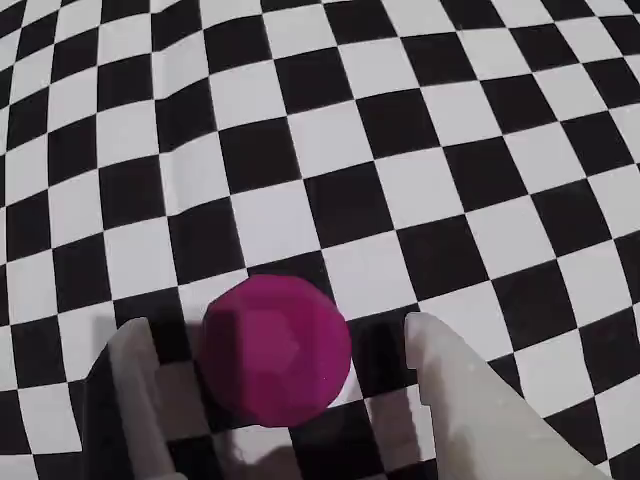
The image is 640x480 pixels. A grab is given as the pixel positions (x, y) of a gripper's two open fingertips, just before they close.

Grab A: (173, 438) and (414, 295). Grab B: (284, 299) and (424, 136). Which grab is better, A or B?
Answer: A

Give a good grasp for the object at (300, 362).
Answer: [[211, 444], [353, 266]]

